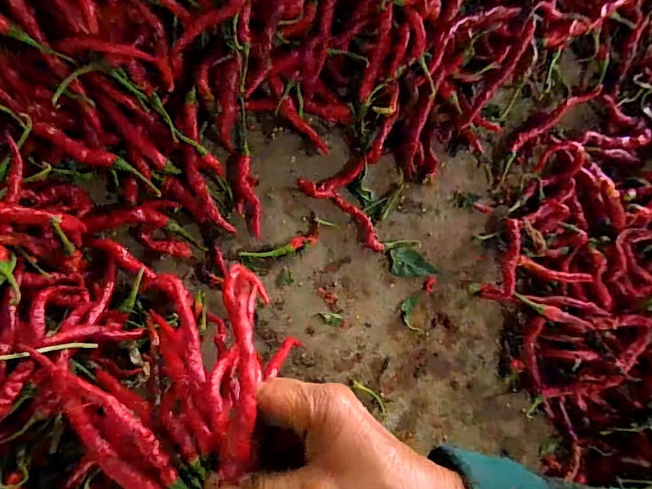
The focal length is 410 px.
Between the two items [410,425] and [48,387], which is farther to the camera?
[410,425]

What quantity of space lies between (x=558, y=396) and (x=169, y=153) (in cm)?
48.2

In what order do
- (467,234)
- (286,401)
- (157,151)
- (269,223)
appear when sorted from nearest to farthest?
(286,401) < (157,151) < (269,223) < (467,234)

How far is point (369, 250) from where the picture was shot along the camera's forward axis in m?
0.439

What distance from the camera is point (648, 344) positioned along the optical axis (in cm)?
46.6

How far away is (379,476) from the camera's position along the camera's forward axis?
8.04 inches

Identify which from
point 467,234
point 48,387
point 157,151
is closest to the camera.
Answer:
point 48,387

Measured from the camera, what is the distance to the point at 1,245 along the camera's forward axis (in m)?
0.282

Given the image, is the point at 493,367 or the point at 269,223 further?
the point at 493,367

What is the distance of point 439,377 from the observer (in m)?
0.454

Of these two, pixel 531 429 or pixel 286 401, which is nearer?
pixel 286 401

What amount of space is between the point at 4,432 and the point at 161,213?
20.5 cm

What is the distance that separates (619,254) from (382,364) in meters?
0.277

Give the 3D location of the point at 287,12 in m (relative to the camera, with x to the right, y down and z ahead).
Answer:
(-0.032, -0.190, 0.339)

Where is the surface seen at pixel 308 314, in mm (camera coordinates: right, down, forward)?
(-18, 71, 418)

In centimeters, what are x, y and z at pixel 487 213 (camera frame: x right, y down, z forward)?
(17.7, -3.5, 47.6)

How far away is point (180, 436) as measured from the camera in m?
0.274

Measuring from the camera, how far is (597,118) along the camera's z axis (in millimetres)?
523

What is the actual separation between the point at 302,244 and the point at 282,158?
0.293ft

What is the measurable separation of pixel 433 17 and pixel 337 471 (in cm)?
38.2

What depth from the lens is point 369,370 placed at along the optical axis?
434mm

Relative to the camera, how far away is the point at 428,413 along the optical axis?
1.472 feet

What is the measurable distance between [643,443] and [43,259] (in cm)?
61.6
